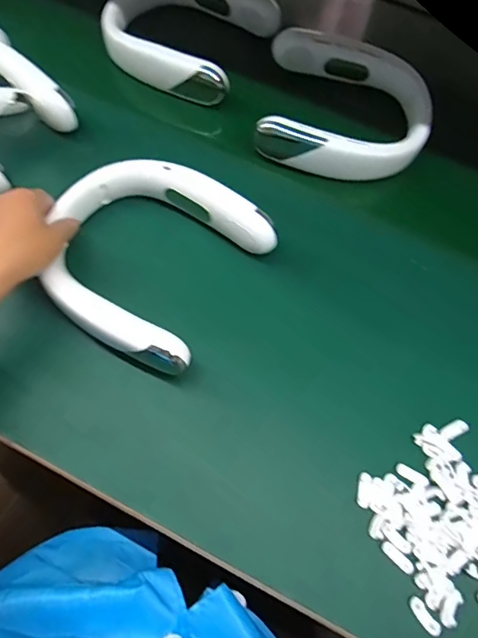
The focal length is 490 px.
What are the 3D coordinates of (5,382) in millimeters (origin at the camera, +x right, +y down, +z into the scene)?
(-227, 62, 476)

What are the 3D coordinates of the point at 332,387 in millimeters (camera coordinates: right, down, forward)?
(101, 74, 528)

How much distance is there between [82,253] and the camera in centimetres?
51.6

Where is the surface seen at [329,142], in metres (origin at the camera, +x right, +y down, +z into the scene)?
(0.101, -0.197, 0.546)

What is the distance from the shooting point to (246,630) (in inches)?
16.95

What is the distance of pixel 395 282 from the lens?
1.728 ft

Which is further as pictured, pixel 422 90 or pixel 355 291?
pixel 422 90

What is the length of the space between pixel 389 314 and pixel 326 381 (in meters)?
0.098

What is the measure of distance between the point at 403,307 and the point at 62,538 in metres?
0.451

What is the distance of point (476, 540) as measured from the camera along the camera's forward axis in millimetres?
409

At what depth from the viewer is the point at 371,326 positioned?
0.521 meters

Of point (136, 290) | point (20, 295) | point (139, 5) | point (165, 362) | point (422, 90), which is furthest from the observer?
point (139, 5)

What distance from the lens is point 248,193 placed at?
0.578m

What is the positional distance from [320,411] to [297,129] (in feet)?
1.040

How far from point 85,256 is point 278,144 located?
0.830 feet

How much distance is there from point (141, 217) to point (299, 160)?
196 mm

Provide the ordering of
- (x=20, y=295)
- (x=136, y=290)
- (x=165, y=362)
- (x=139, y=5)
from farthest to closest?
(x=139, y=5)
(x=136, y=290)
(x=20, y=295)
(x=165, y=362)

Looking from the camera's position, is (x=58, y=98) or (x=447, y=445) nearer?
(x=447, y=445)

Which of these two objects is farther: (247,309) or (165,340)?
(247,309)

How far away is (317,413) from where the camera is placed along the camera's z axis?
0.529m

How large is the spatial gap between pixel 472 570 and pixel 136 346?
0.337 meters

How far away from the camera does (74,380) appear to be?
0.505 m

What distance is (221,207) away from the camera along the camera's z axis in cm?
49.6
